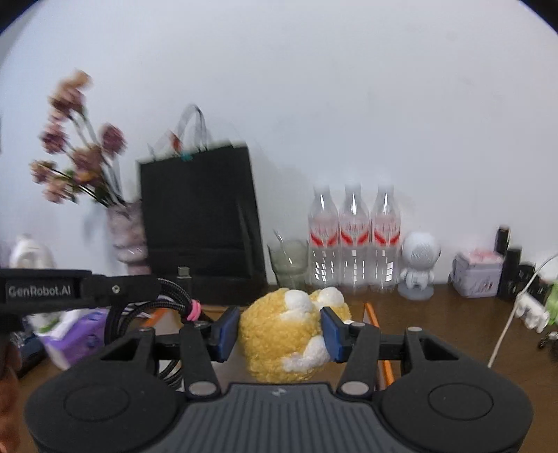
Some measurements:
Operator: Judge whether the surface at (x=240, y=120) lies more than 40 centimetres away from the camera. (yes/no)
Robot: yes
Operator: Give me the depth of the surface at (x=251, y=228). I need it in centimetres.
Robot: roughly 53.2 centimetres
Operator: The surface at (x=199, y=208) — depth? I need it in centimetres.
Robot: roughly 50.1 centimetres
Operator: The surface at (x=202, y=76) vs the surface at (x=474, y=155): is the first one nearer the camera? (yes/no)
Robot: no
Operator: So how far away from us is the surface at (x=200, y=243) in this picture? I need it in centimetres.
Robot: roughly 52.0 centimetres
